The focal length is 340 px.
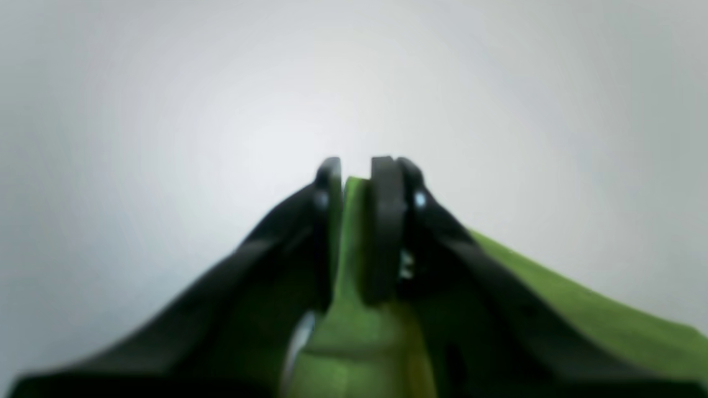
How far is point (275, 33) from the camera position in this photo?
14.5 centimetres

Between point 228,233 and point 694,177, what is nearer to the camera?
point 228,233

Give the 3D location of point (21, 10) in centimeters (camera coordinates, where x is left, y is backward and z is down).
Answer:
(12.7, -12.8, -7.2)

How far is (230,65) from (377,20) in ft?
0.231

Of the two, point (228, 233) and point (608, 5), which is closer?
point (228, 233)

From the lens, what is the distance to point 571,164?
6.09 inches

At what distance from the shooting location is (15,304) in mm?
104

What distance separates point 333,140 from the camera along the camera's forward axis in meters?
0.137

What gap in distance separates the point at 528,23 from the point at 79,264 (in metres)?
0.222

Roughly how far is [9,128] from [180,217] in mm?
66

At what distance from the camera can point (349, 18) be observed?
0.506ft

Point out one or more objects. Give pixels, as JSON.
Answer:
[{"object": "green cloth", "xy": [353, 234]}]

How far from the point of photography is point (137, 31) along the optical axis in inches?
5.28

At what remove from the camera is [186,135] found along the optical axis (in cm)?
12.7

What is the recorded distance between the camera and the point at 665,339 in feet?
0.463

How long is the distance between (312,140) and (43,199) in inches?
3.66

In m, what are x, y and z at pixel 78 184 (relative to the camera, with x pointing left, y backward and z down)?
(0.094, -0.116, -0.005)
